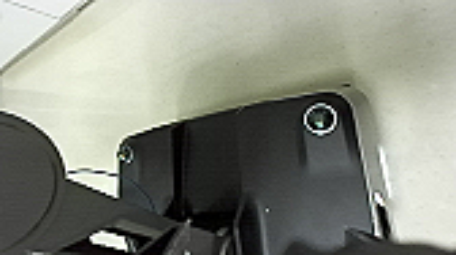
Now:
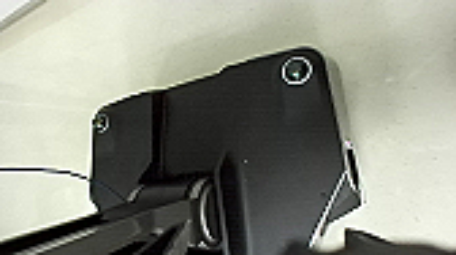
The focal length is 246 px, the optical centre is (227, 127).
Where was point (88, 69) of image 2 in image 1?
[114, 86]
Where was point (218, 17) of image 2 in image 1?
[239, 35]
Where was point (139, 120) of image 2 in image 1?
[161, 155]
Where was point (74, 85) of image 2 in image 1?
[103, 101]
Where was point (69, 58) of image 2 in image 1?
[97, 75]
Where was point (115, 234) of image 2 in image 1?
out of view
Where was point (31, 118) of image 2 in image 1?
[66, 130]
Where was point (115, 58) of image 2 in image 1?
[139, 76]
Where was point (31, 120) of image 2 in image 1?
[66, 133]
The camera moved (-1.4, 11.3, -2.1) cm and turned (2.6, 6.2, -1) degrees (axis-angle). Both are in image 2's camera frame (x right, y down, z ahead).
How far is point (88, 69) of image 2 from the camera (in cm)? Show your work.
Match in image 1: (114, 86)
Lens distortion: small
Without the rotation = (114, 86) rotated by (-2.6, -6.2, 1) degrees = (82, 93)
Disparity in y = 93 − 69 = 24 px
Pixels from centre = 93 − 127 = -34 px
Depth = (focal length × move down − pixels from centre × move ahead) / disparity = (246 × 11.3 − (-34) × (-2.1)) / 24 = (2779.8 − 71.4) / 24 = 2708.4 / 24 = 112.9 cm
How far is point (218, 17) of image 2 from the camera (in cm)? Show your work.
Match in image 1: (239, 35)
Lens distortion: small
Without the rotation = (239, 35) rotated by (-2.6, -6.2, 1) degrees = (214, 47)
Disparity in y = 47 − 17 = 30 px
Pixels from centre = 47 − 127 = -80 px
Depth = (focal length × move down − pixels from centre × move ahead) / disparity = (246 × 11.3 − (-80) × (-2.1)) / 30 = (2779.8 − 168) / 30 = 2611.8 / 30 = 87.1 cm
